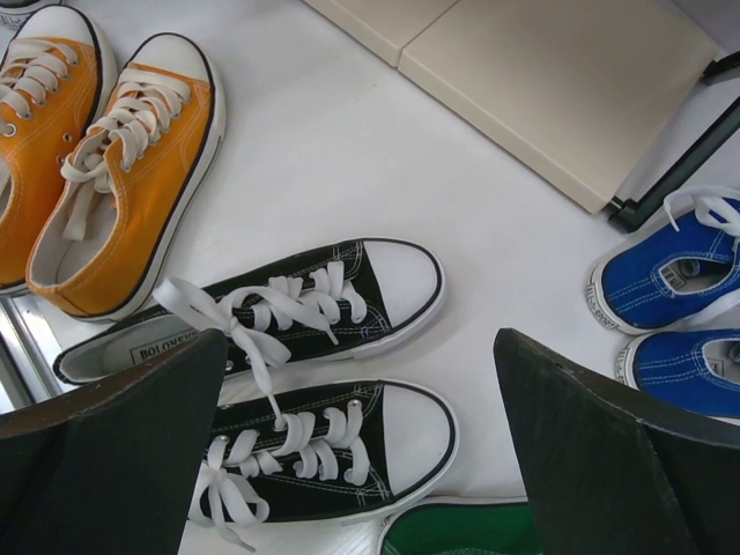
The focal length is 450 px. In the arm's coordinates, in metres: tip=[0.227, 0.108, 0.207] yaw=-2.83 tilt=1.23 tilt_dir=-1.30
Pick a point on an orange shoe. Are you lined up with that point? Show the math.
Orange shoe: pixel (134, 172)
Where the gripper would land, going straight down: (331, 395)
Error right in the image: about -0.143 m
Error up in the image: about 0.145 m
Image right, in the arm's axes = (cos(yaw), sin(yaw)) = (cos(-2.83), sin(-2.83)) = (-0.952, -0.307)
Image up, in the arm's axes = (-sin(yaw), cos(yaw)) = (0.307, -0.952)
Move = error right * image right + error up * image up = -0.143 * (-0.952, -0.307) + 0.145 * (0.307, -0.952) = (0.181, -0.094) m
New position = tip + move = (0.227, 0.108) + (0.181, -0.094) = (0.408, 0.014) m
Length of the move = sqrt(0.181^2 + (-0.094)^2) = 0.204 m
Lined up (within 0.02 m)? 0.204 >= 0.02, so no
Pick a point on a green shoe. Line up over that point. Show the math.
Green shoe: pixel (443, 525)
Where the gripper would land, going straight down: (331, 395)
Error right in the image: about 0.072 m
Error up in the image: about -0.078 m
Image right, in the arm's axes = (cos(yaw), sin(yaw)) = (cos(-2.83), sin(-2.83)) = (-0.952, -0.307)
Image up, in the arm's axes = (-sin(yaw), cos(yaw)) = (0.307, -0.952)
Move = error right * image right + error up * image up = 0.072 * (-0.952, -0.307) + (-0.078) * (0.307, -0.952) = (-0.092, 0.052) m
New position = tip + move = (0.227, 0.108) + (-0.092, 0.052) = (0.135, 0.160) m
Length of the move = sqrt((-0.092)^2 + 0.052^2) = 0.106 m
Lined up before the move (within 0.02 m)? 0.106 >= 0.02, so no
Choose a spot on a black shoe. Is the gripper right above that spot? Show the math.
Black shoe: pixel (382, 286)
Where the gripper would land, going straight down: (331, 395)
Error right in the image: about 0.032 m
Error up in the image: about 0.074 m
Image right, in the arm's axes = (cos(yaw), sin(yaw)) = (cos(-2.83), sin(-2.83)) = (-0.952, -0.307)
Image up, in the arm's axes = (-sin(yaw), cos(yaw)) = (0.307, -0.952)
Move = error right * image right + error up * image up = 0.032 * (-0.952, -0.307) + 0.074 * (0.307, -0.952) = (-0.008, -0.080) m
New position = tip + move = (0.227, 0.108) + (-0.008, -0.080) = (0.219, 0.028) m
Length of the move = sqrt((-0.008)^2 + (-0.080)^2) = 0.080 m
Lined up (within 0.02 m)? 0.080 >= 0.02, so no
